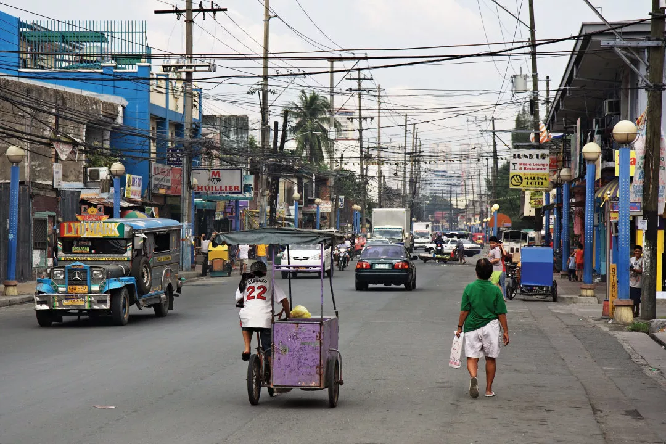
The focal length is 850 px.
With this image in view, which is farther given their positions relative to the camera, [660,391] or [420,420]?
[660,391]

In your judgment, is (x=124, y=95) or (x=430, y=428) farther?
(x=124, y=95)

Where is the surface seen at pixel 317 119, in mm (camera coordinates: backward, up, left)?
(-66500, 8074, 1237)

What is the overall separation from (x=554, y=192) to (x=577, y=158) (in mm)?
28074

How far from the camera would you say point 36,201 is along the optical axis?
32656mm

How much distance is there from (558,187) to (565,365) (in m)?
30.3

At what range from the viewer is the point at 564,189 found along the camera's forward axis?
3388cm

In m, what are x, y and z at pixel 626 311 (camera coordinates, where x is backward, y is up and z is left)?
(-18.28, -1.94, -6.34)

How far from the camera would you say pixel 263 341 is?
9633 millimetres

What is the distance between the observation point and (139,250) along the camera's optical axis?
18562 mm

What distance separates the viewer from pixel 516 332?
17.0 metres

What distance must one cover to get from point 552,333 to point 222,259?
898 inches

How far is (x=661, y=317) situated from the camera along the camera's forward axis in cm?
1900

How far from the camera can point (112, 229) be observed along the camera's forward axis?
722 inches

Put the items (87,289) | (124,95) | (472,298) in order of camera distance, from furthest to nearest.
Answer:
(124,95), (87,289), (472,298)

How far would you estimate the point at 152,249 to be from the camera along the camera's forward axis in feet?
63.7

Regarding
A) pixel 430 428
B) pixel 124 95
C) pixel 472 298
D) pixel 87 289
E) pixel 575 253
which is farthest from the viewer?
pixel 124 95

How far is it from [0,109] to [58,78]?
47.8 feet

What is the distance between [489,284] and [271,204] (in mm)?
45019

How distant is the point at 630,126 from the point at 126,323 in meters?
11.5

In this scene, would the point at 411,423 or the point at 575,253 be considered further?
the point at 575,253

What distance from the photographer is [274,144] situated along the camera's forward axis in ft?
154

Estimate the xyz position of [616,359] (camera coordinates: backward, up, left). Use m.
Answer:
(-13.45, -2.18, -4.51)
